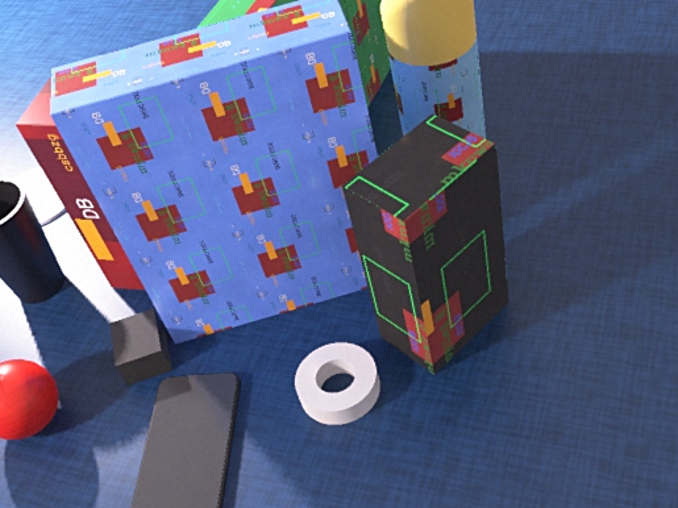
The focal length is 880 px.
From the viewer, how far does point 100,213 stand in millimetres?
754

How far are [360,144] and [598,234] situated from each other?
0.24 m

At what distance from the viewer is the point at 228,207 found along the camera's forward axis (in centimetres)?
67.7

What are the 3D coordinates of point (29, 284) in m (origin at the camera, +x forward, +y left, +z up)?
(0.819, 0.281, -0.028)

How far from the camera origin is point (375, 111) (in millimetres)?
941

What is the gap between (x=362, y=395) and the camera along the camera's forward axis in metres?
0.68

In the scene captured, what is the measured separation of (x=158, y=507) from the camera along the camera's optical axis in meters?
0.66

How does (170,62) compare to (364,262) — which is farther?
(364,262)

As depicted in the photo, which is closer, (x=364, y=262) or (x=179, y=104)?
(x=179, y=104)

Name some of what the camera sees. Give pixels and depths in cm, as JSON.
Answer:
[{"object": "box", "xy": [227, 161], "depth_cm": 64.7}, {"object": "phone", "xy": [186, 459], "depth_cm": 68.0}]

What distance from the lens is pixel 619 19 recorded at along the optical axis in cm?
97.0

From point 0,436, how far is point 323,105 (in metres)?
0.36

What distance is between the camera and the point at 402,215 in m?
0.58

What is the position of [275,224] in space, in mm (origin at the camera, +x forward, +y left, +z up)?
(699, 49, 23)

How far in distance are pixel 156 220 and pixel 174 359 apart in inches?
5.75

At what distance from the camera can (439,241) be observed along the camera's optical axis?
61.3 centimetres

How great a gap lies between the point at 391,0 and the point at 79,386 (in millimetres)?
413
